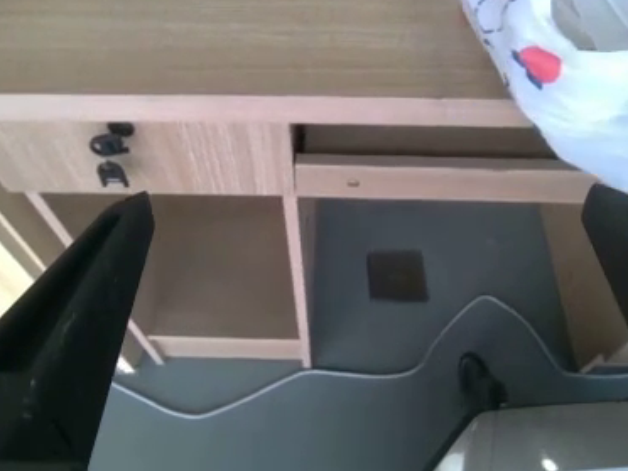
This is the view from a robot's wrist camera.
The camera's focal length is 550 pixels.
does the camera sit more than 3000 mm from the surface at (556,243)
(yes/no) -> No
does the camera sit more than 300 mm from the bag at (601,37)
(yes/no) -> Yes
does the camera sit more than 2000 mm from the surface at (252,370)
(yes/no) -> No
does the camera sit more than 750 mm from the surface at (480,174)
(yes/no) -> No
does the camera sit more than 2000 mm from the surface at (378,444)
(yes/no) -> No
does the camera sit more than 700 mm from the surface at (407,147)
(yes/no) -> No
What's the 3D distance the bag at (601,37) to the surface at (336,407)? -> Approximately 742 mm
